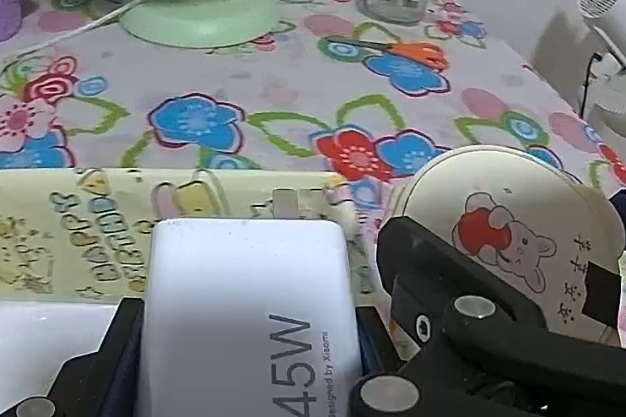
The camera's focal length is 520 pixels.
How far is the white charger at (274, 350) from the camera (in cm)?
10.4
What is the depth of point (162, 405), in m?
0.091
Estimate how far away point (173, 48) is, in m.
0.486
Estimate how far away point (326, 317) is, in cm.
10.2
